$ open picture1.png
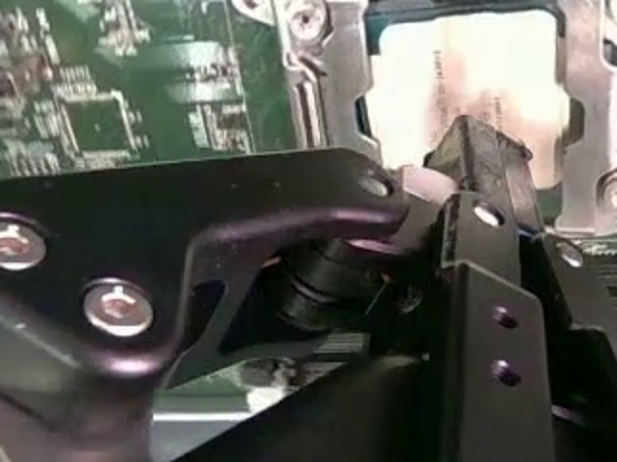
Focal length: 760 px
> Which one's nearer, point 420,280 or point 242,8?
point 420,280
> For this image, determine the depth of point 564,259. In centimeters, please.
12.3 cm
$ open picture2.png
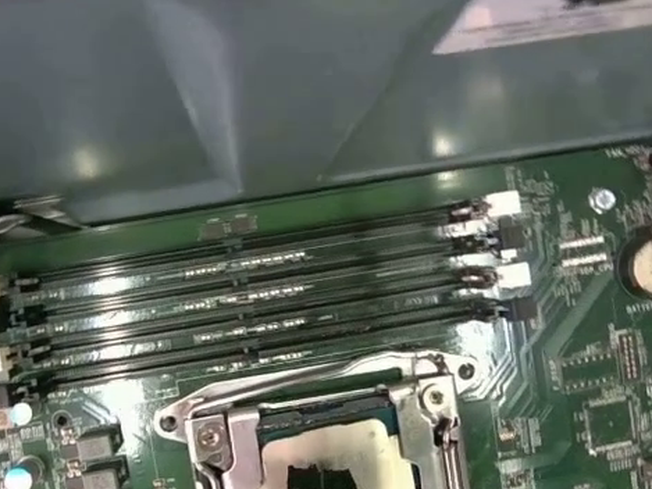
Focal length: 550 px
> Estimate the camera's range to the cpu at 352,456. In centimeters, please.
16.5 cm
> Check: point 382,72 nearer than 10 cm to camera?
yep
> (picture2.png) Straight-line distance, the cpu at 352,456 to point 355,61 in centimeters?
12.8 cm
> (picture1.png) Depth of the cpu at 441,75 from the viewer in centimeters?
16.3 cm
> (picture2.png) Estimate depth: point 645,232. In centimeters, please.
18.3 cm
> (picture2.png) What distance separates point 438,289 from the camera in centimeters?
17.5 cm
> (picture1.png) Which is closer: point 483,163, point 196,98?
point 483,163
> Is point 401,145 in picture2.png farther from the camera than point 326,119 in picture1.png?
nope
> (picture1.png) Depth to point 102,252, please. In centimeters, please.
7.8 cm
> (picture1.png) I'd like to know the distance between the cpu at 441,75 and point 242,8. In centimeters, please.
4.8 cm
